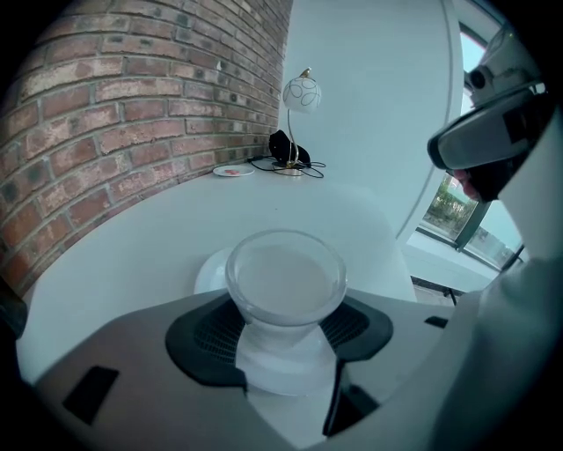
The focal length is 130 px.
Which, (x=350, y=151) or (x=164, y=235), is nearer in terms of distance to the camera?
(x=164, y=235)

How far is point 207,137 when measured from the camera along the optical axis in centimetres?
37.5

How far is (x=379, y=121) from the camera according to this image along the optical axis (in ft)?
1.701

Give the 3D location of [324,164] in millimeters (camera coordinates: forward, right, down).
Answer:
(764, 267, -376)

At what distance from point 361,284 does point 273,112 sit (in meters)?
0.920

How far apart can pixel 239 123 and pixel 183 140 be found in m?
0.280

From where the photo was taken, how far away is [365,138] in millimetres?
600

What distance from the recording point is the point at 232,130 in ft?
1.519

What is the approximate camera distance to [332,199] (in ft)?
1.170

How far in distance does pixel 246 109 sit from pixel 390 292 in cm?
75.5

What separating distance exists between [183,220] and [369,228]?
37.4 centimetres

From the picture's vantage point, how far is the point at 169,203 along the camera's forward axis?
0.258 m

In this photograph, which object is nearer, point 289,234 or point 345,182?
point 289,234

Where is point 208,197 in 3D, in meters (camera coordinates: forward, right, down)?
(0.292, -0.173, -0.064)

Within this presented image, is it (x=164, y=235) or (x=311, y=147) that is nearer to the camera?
(x=164, y=235)

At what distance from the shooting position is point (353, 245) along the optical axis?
20.9cm

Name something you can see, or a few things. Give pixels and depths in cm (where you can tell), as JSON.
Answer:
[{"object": "small saucer", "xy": [234, 170], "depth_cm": 46.5}, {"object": "white dish", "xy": [208, 270], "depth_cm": 12.9}, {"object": "cup", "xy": [287, 281]}, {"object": "globe lamp", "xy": [301, 94]}]

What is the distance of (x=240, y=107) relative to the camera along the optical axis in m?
0.440
